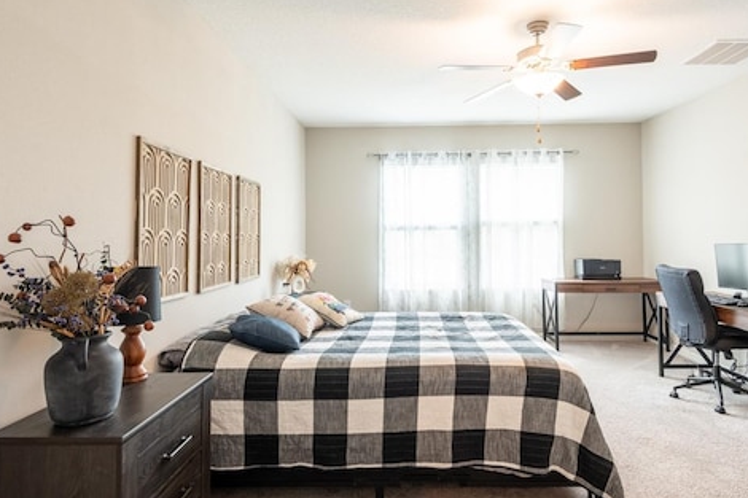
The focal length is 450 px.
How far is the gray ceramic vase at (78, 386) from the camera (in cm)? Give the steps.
Edges: (83, 337), (83, 426)
Actual size ~ 25.0 cm
Size in pixels = 426 - 337 = 89 px
Depth = focal length * actual size / size in pixels = 450 * 25.0 / 89 = 126.4 cm
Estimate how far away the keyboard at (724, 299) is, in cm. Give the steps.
Edges: (707, 294), (741, 301)
Actual size ~ 28.2 cm
Size in pixels = sqrt((741 - 707)**2 + (301 - 294)**2) = 35 px
Depth = focal length * actual size / size in pixels = 450 * 28.2 / 35 = 362.6 cm
